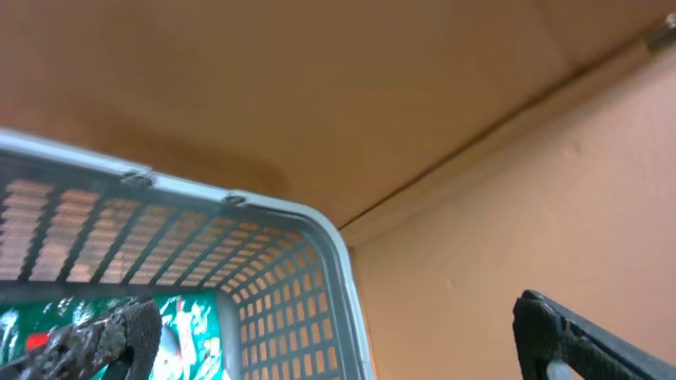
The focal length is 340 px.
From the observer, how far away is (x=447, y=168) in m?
0.70

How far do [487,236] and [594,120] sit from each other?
0.27m

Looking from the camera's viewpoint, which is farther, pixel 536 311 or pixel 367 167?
pixel 367 167

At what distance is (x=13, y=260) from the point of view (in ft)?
1.27

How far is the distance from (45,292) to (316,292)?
1.130ft

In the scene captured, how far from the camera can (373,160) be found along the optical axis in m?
0.66

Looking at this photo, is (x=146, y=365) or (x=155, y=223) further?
(x=155, y=223)

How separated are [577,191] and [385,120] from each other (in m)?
0.34

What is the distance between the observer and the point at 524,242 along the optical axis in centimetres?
61.5

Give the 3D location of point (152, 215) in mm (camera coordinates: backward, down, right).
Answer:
(-388, 29, -214)

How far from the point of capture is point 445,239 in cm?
74.3

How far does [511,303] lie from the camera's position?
1.993 feet

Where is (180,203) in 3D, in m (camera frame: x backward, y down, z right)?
(-0.384, 0.014, -0.180)

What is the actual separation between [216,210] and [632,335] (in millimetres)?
588

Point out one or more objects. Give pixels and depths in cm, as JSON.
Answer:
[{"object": "green packet", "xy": [185, 327], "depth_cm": 52.1}, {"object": "grey basket", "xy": [327, 238], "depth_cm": 48.4}]

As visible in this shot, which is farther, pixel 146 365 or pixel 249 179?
pixel 249 179

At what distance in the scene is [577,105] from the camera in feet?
1.91

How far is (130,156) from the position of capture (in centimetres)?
51.8
